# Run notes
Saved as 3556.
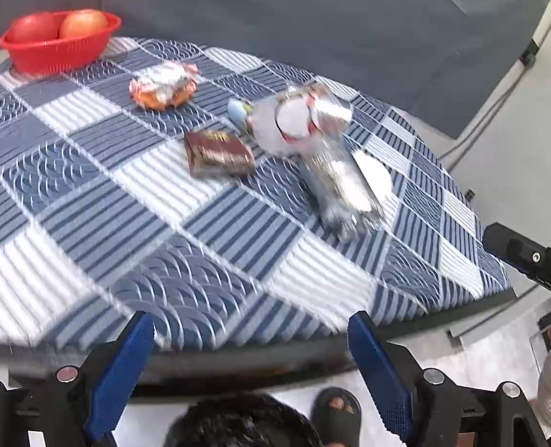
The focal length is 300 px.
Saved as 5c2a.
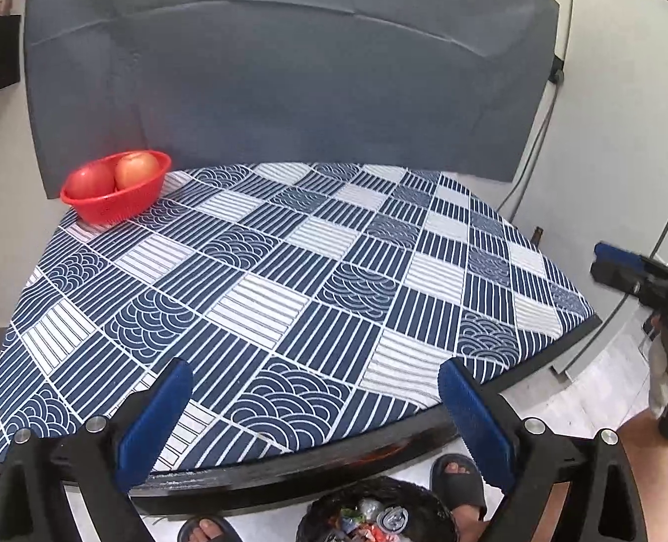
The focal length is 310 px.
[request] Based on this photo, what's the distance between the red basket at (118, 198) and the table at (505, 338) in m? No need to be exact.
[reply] 0.50
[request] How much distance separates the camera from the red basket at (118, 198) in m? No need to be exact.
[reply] 0.32
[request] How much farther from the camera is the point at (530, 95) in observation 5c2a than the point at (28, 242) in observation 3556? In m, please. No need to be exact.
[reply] 0.45
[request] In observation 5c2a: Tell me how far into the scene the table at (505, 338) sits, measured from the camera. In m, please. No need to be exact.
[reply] 0.30
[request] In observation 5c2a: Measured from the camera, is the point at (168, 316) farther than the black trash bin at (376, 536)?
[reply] no
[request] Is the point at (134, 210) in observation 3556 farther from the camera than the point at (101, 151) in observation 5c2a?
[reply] no
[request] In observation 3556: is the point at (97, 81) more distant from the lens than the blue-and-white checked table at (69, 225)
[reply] yes
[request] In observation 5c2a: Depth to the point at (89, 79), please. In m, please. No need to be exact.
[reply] 0.30
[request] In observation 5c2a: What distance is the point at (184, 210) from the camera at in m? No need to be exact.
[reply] 0.40
